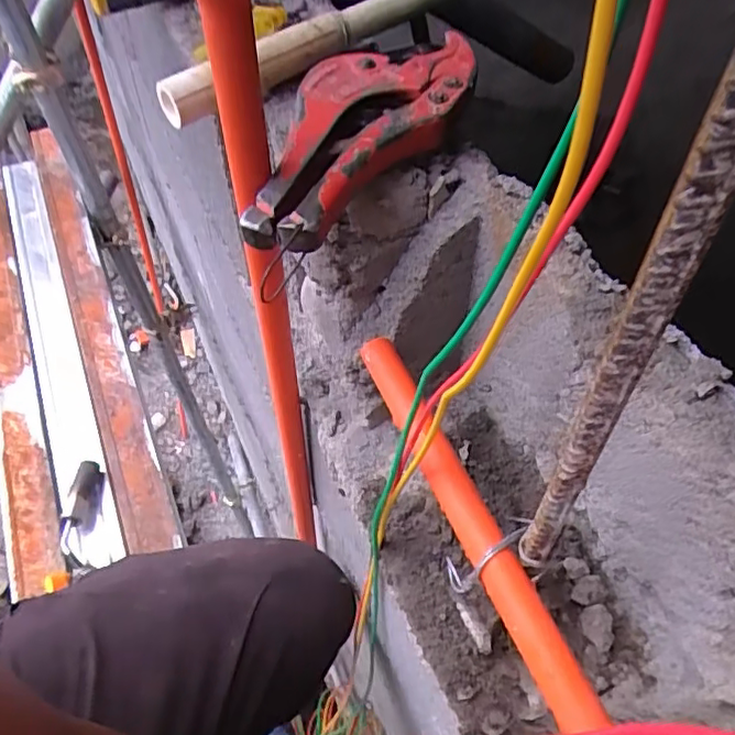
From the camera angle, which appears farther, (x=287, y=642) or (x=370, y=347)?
(x=287, y=642)

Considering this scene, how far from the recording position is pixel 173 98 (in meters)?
0.344

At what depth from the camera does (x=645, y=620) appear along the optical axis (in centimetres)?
33.4

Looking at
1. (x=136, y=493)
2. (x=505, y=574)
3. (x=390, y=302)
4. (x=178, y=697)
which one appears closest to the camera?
(x=505, y=574)

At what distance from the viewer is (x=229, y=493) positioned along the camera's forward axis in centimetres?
260.3

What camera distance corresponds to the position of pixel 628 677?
331mm

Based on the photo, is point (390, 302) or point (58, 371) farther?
point (58, 371)

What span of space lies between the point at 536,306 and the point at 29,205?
1.455 meters

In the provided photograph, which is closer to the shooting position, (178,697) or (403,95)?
(403,95)

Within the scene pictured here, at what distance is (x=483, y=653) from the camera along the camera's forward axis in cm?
35.9

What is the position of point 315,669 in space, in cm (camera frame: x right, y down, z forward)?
(-4.3, 24.7, 52.1)

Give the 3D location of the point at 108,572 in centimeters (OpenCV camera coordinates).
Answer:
(-21.8, 17.3, 53.5)

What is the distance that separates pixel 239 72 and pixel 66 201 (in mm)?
1351

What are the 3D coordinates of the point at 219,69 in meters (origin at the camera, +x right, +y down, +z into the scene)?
(-0.064, -0.128, 0.274)

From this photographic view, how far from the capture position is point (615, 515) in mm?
323

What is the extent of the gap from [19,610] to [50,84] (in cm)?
108.4

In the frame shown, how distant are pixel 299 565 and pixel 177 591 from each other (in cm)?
10.4

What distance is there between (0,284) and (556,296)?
1.306 metres

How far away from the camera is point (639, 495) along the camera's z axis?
298 mm

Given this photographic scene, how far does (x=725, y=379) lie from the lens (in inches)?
9.85

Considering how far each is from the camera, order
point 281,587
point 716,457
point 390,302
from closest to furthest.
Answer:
1. point 716,457
2. point 390,302
3. point 281,587

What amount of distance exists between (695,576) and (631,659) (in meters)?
0.084

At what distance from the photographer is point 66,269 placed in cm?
135.4
